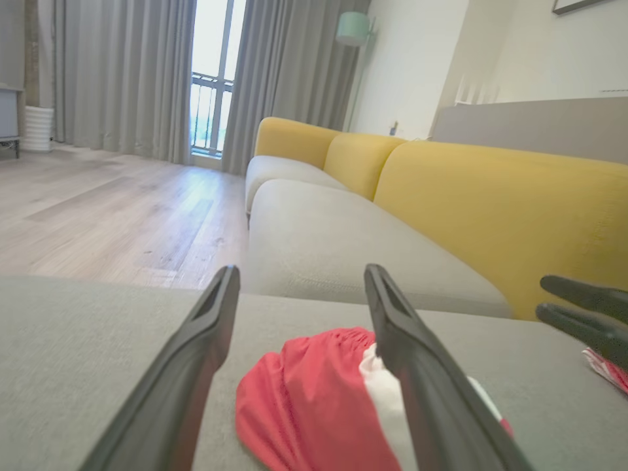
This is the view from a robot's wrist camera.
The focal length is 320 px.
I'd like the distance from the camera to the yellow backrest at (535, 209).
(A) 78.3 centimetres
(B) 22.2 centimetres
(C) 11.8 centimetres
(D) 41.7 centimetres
(A) 78.3 centimetres
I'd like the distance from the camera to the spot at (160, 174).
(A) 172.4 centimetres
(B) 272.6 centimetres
(B) 272.6 centimetres
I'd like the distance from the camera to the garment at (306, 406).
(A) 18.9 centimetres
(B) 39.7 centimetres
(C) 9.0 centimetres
(A) 18.9 centimetres
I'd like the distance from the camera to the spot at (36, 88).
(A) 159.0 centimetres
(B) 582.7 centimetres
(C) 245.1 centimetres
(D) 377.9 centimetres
(C) 245.1 centimetres
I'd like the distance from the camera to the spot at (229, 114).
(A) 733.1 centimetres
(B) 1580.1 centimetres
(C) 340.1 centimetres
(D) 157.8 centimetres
(C) 340.1 centimetres
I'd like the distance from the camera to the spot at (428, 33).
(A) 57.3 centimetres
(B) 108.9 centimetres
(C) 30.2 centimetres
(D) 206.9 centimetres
(D) 206.9 centimetres
